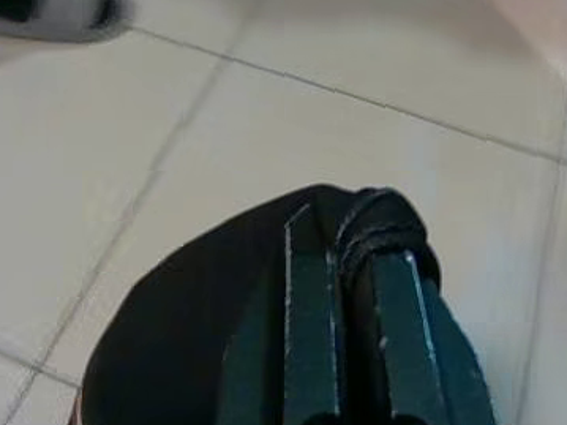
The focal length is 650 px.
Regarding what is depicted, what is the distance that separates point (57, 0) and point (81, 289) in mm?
480

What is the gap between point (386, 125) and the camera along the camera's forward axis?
99.8 cm

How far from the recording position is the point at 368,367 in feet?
0.247

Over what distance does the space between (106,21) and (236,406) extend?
3.558 ft

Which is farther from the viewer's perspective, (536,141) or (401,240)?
(536,141)

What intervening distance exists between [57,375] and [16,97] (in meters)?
0.452

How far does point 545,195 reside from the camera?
37.23 inches

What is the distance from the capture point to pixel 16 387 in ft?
2.670

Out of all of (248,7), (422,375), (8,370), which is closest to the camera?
(422,375)

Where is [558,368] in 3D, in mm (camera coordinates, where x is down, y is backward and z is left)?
(194, -828, -345)

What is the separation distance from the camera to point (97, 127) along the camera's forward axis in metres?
0.986

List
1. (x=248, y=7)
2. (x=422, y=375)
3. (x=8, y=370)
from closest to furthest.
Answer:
(x=422, y=375) → (x=8, y=370) → (x=248, y=7)

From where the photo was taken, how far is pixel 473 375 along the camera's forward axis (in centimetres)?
7.7

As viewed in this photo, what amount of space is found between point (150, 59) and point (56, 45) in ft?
0.542

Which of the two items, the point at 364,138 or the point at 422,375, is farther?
the point at 364,138

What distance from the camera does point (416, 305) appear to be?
0.082 meters

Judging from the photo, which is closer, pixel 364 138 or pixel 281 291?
pixel 281 291

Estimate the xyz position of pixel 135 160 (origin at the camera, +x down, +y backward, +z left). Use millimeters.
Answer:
(-78, -959, 220)

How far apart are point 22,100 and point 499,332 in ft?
2.569

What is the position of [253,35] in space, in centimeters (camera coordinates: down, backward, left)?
(-30.5, -109.0, 5.1)

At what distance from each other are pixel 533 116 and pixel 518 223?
203mm

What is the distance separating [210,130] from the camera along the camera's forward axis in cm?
98.9

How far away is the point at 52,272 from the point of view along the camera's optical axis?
87.7cm
